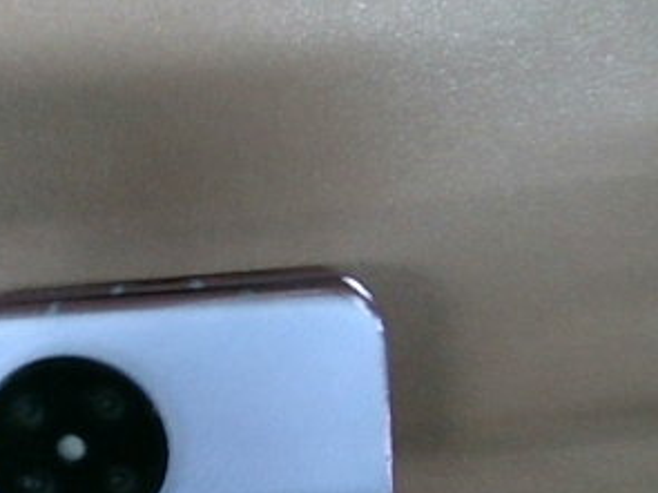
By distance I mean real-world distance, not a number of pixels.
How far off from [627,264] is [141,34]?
9.2 centimetres

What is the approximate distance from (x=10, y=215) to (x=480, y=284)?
0.083 m

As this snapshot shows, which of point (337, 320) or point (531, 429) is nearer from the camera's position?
point (337, 320)

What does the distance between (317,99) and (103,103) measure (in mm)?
36

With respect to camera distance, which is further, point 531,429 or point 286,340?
point 531,429

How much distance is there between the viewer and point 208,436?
0.137 m

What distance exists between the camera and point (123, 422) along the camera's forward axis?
135 mm

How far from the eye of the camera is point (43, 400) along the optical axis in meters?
0.134

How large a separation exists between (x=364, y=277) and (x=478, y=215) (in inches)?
0.87

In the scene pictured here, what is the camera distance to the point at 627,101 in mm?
150

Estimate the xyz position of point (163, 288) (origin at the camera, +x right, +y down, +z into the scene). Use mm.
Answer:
(-28, 7, 146)

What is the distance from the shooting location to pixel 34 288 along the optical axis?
0.486 feet

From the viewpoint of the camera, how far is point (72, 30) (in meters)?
0.140

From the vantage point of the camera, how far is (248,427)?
13.8 centimetres

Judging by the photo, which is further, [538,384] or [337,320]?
[538,384]

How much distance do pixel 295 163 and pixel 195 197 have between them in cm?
1.8

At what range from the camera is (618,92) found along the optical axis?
0.149 metres

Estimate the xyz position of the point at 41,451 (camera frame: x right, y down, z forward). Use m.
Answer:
(-0.047, 0.033, 0.135)

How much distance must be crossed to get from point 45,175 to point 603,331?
101 mm

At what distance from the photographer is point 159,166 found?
146mm

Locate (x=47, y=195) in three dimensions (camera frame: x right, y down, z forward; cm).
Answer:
(-4.9, -0.9, 14.5)
